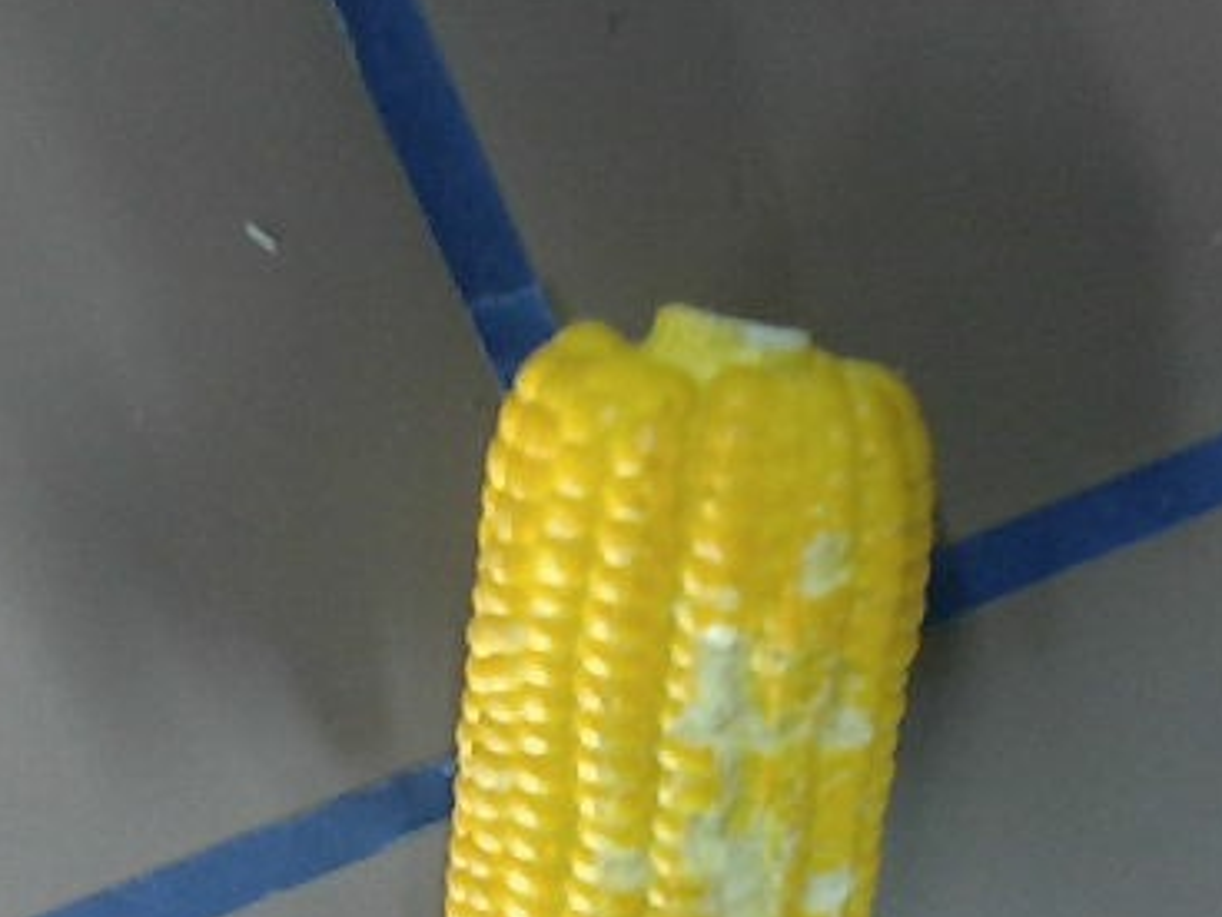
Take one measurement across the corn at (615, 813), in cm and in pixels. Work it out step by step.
Real size ≈ 5.2 cm
Opposite edges: (458, 797), (877, 841)
Size in pixels = √((877 - 458)² + (841 - 797)²) = 421 px
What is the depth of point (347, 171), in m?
0.199
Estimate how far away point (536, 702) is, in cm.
17.9
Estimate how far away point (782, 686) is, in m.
0.175
